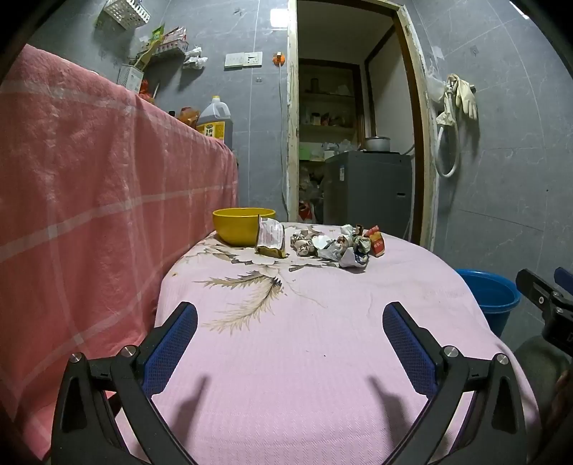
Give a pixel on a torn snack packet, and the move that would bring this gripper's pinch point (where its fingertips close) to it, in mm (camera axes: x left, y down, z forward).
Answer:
(270, 241), offset (30, -33, 260)

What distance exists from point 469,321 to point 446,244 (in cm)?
102.5

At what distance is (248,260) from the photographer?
1.135 feet

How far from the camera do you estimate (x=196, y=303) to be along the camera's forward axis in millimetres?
207

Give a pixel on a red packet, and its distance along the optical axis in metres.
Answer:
(375,242), 0.364 metres

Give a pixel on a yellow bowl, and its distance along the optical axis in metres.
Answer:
[240,225], 0.418 metres

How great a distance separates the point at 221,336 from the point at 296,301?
89mm

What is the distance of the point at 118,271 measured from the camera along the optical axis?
0.568ft

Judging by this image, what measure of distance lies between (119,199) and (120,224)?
0.98 inches

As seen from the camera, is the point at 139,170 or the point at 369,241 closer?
the point at 139,170

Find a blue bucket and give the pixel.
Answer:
[491, 297]

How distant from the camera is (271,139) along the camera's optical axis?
843 millimetres

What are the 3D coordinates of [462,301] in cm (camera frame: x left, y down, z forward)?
(-22.4, 7.7, 20.8)

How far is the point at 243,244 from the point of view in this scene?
44.1 cm

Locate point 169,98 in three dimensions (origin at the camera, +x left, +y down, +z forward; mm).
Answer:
(553, -666, 756)

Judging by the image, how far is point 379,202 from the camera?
129.3cm

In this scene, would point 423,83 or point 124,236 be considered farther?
point 423,83

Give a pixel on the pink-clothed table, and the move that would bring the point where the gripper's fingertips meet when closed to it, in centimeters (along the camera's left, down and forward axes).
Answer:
(294, 351), offset (-0.5, 5.0, 2.4)

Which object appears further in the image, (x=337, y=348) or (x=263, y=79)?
(x=263, y=79)

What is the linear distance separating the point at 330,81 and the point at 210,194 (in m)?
2.203

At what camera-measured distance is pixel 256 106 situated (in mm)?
801

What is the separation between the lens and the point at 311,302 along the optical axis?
0.222 metres
